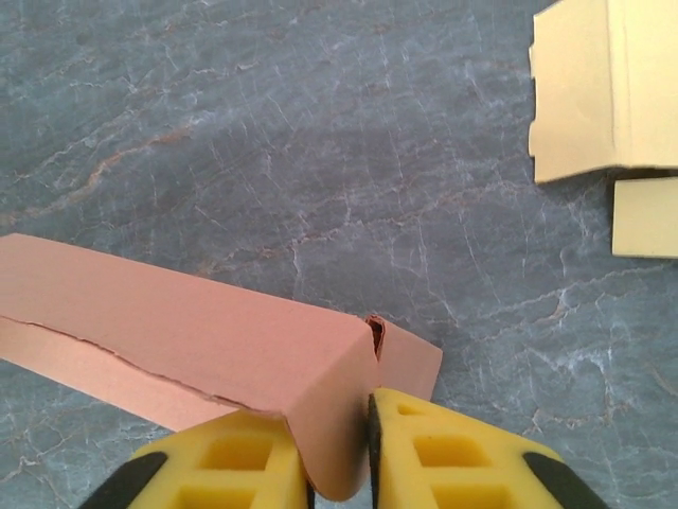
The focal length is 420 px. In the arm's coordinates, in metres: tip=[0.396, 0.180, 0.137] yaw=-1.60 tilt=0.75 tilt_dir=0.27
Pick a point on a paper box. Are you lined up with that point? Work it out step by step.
Paper box: pixel (177, 349)
Going straight down, the gripper lands at: (344, 406)
Gap right in the picture ≈ -0.029 m
Gap up in the picture ≈ 0.012 m
Picture right, in the arm's axes = (cos(yaw), sin(yaw)) = (cos(-1.60), sin(-1.60)) = (-0.029, -1.000)
Picture up, in the arm's axes = (-sin(yaw), cos(yaw)) = (1.000, -0.029)
Move = gap right × picture right + gap up × picture up = -0.029 × (-0.029, -1.000) + 0.012 × (1.000, -0.029) = (0.013, 0.029) m
Target = tip + move = (0.396, 0.180) + (0.013, 0.029) = (0.409, 0.209) m
Length of the move = √(0.013² + 0.029²) = 0.032 m
Lined up (within 0.02 m)? 0.032 ≥ 0.02, so no
